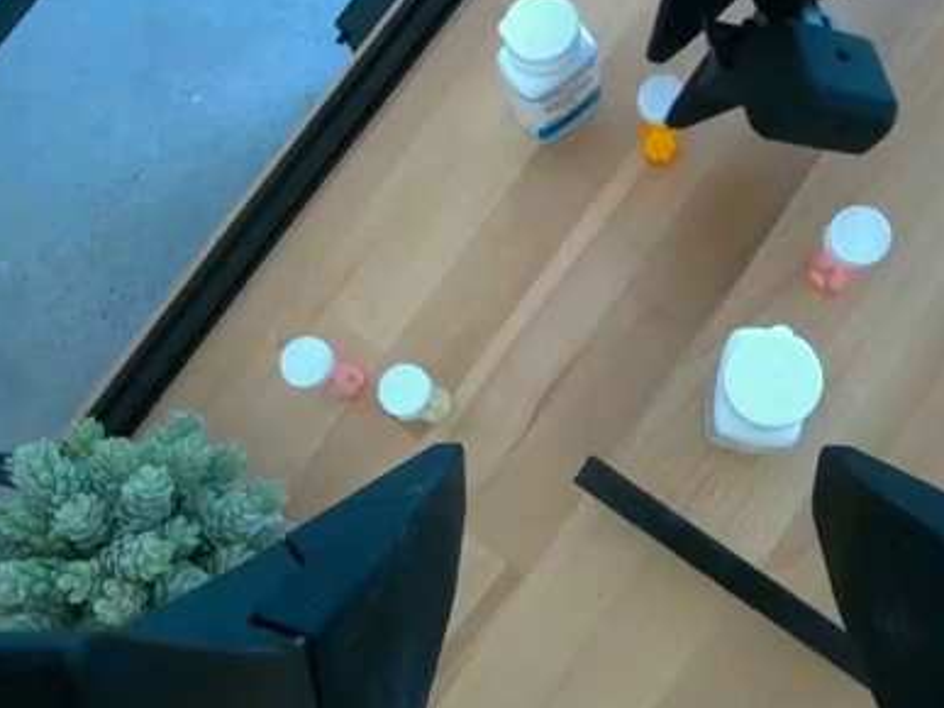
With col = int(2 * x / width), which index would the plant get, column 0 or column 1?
column 0
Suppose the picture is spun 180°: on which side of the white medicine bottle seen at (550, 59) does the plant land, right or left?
right
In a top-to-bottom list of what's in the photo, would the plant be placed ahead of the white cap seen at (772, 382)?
no
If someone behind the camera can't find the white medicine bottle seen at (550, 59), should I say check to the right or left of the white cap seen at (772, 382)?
left
